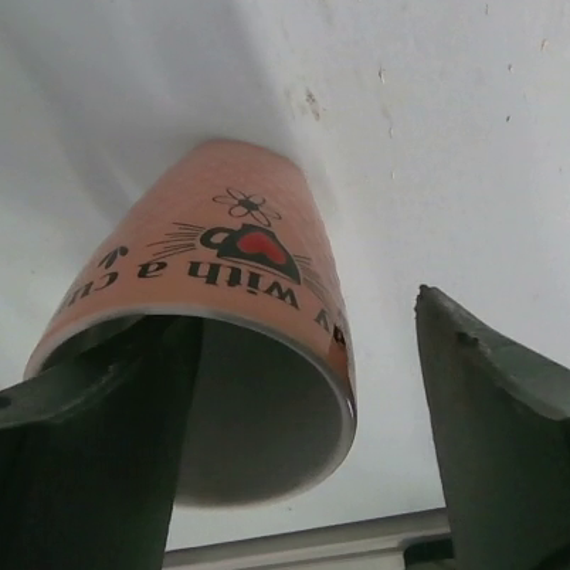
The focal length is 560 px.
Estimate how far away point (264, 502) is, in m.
0.131
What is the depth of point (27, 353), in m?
0.225
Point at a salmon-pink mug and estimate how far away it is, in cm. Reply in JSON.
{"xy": [221, 244], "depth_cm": 10.8}
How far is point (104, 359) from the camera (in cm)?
9.5
